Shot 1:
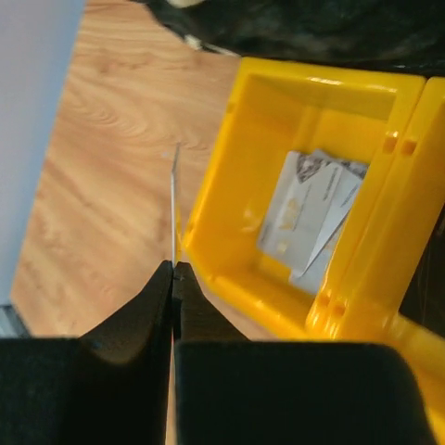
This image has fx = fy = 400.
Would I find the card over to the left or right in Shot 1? Right.
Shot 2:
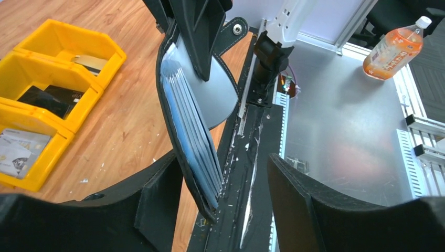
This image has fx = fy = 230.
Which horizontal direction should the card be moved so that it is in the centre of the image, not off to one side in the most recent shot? Right.
